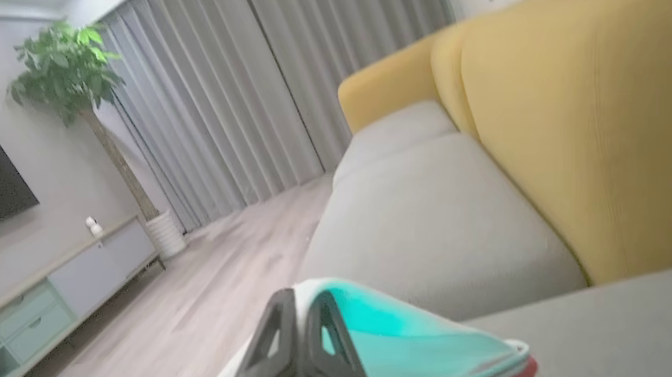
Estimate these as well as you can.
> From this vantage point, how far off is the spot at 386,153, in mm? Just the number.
1882
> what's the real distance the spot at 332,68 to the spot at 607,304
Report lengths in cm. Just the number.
362.8
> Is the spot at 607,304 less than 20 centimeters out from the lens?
No.
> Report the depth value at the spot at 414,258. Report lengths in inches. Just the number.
32.9
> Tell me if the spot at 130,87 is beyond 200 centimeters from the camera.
Yes.
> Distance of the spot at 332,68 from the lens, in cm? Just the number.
392.6
